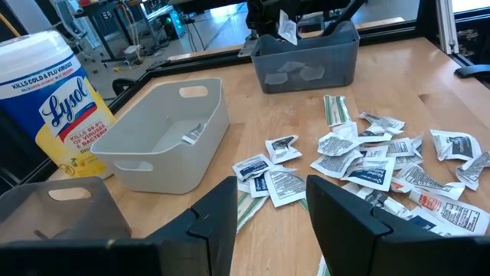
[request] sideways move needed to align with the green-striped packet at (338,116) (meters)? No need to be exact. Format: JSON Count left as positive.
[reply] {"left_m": -0.13}
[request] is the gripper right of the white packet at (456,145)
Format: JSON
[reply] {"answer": false}
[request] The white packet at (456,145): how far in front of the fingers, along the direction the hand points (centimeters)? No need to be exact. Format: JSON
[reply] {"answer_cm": 17}
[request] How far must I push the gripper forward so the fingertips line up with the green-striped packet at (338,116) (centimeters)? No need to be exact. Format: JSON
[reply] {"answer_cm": 28}
